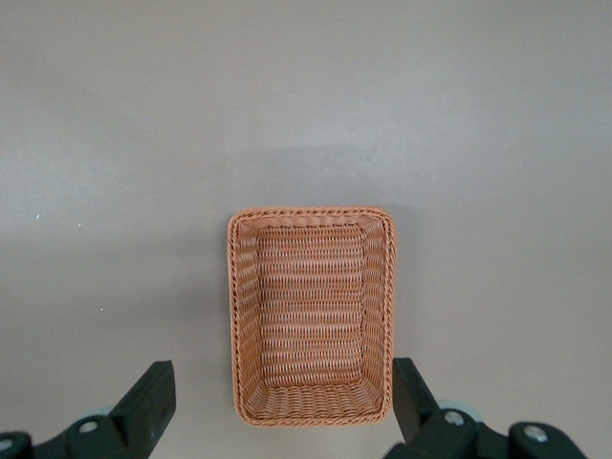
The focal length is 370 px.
depth of pixel x=269, y=325
Answer in inches. Format: JSON
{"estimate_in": 24.0}
How far does the basket lie from the point of view of this shot (inches)? Format: JSON
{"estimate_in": 23.3}
Can you tell how far pixel x=463, y=229 is from the camera (inches)? Format: JSON
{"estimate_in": 23.4}
